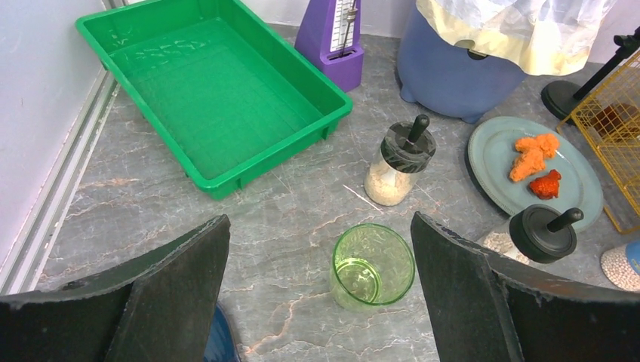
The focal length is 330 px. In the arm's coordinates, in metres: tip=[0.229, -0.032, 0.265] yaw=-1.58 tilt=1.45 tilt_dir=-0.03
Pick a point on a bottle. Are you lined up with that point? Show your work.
Bottle: pixel (405, 152)
Spot straight below the gripper: (291, 323)
Gap right in the picture: about 0.116 m
Gap up in the picture: about 0.165 m
Picture right, in the arm's axes = (cos(yaw), sin(yaw)) = (cos(-1.58), sin(-1.58)) = (-0.009, -1.000)
Picture up, in the arm's axes = (-sin(yaw), cos(yaw)) = (1.000, -0.009)
Move = gap right * picture right + gap up * picture up = 0.116 * (-0.009, -1.000) + 0.165 * (1.000, -0.009) = (0.164, -0.117) m
Goal = tip + move = (0.229, -0.032) + (0.164, -0.117) = (0.393, -0.149) m
Length of the move = sqrt(0.164^2 + (-0.117)^2) = 0.201 m
Lined up (within 0.02 m)? 0.201 >= 0.02, so no
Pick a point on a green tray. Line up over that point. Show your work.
Green tray: pixel (238, 103)
Spot straight below the gripper: (291, 323)
Gap right in the picture: about -0.101 m
Gap up in the picture: about 0.320 m
Picture right, in the arm's axes = (cos(yaw), sin(yaw)) = (cos(-1.58), sin(-1.58)) = (-0.009, -1.000)
Picture up, in the arm's axes = (-sin(yaw), cos(yaw)) = (1.000, -0.009)
Move = gap right * picture right + gap up * picture up = -0.101 * (-0.009, -1.000) + 0.320 * (1.000, -0.009) = (0.321, 0.098) m
Goal = tip + move = (0.229, -0.032) + (0.321, 0.098) = (0.550, 0.066) m
Length of the move = sqrt(0.321^2 + 0.098^2) = 0.336 m
Lined up already (within 0.02 m)? 0.336 >= 0.02, so no
